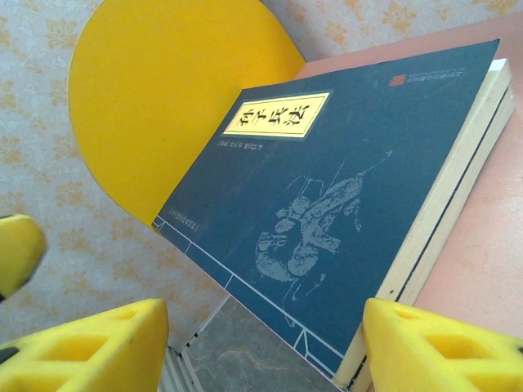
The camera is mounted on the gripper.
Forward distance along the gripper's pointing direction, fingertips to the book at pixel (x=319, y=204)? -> The remaining forward travel before the fingers are even with the book at pixel (x=319, y=204) is 0.05 m.
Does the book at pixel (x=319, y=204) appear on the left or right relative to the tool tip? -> With the gripper as reference, the book at pixel (x=319, y=204) sits to the right.
